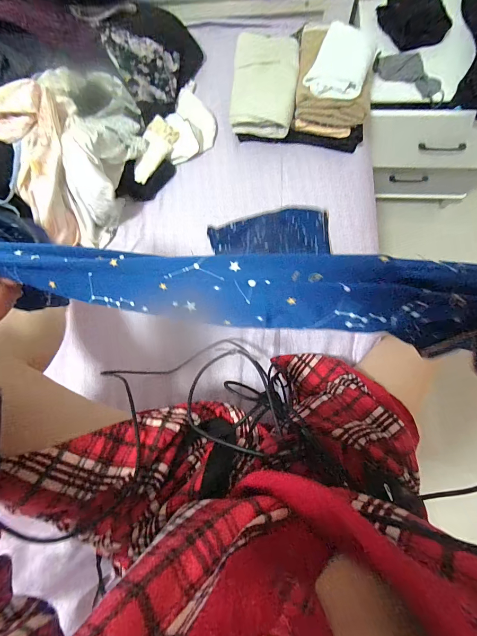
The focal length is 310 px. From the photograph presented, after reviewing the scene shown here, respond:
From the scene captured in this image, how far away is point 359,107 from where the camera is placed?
66.9cm

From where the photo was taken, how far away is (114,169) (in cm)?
66.4

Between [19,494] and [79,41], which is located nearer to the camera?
[19,494]

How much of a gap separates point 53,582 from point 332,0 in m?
1.388

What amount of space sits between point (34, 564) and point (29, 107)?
0.756 meters

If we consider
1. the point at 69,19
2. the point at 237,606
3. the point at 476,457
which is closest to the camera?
the point at 237,606

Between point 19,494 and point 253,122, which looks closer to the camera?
point 19,494

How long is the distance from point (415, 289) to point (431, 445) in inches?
66.25

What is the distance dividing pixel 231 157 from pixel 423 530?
77.3cm

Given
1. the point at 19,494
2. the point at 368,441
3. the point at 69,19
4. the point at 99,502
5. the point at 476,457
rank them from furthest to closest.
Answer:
the point at 476,457
the point at 69,19
the point at 368,441
the point at 99,502
the point at 19,494

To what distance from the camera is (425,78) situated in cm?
76.9

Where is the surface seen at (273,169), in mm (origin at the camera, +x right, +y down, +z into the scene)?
(85, -359, 751)

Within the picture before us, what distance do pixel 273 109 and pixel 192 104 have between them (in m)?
0.226

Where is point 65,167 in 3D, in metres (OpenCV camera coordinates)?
(-0.331, -0.290, 0.597)

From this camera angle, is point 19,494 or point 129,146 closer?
point 19,494

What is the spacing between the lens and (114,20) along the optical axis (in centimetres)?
70.9

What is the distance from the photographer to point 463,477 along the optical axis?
1398 mm

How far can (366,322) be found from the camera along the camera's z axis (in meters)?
0.241

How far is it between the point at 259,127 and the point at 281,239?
0.314 m

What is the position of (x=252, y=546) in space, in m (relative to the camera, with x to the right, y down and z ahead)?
(0.010, 0.169, 0.230)

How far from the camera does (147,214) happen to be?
720 mm

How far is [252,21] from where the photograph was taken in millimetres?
898

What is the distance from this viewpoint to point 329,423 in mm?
488
